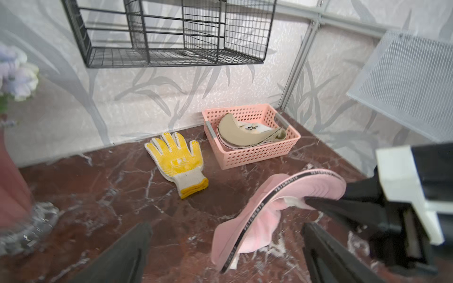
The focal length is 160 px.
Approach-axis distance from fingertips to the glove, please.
13.1 inches

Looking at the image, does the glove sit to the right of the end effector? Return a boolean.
False

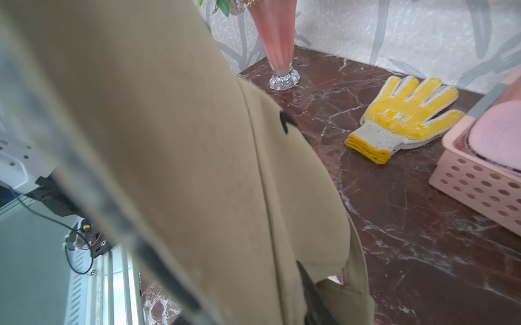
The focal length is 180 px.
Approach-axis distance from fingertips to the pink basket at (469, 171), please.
5.4 inches

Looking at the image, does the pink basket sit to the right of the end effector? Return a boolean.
True

